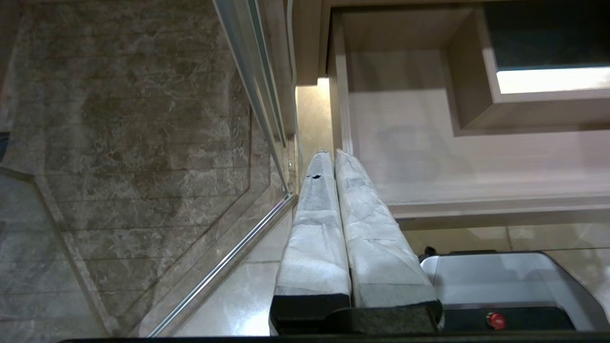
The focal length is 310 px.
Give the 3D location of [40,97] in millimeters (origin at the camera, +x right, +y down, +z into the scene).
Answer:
(-609, -174, 717)

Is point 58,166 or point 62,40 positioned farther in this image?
point 62,40

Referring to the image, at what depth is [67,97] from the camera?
2.356 ft

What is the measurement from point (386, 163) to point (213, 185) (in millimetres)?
370

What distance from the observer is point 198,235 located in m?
0.637

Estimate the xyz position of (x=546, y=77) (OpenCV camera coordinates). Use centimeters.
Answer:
(44.4, -17.6, 56.8)

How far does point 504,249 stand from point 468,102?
1.108 feet

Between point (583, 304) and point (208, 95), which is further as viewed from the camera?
point (208, 95)

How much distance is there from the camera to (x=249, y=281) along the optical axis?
0.628 meters

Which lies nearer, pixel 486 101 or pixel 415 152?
pixel 486 101

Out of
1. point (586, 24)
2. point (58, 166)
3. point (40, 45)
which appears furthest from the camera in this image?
point (40, 45)

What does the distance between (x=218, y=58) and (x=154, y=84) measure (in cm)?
16.1

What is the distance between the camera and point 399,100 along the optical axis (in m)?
0.537

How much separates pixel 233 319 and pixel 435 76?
58.9cm

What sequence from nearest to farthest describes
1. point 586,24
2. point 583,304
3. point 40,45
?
1. point 583,304
2. point 586,24
3. point 40,45

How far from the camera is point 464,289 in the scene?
1.475 feet

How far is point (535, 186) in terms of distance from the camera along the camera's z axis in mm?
508

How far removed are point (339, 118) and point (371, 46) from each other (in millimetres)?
211

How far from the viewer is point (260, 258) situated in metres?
0.640

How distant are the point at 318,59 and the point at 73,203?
0.580 m

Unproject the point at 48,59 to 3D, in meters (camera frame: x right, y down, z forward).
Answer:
(-0.614, -0.273, 0.746)

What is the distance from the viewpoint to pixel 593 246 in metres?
0.632

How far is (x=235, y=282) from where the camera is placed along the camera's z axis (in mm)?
625
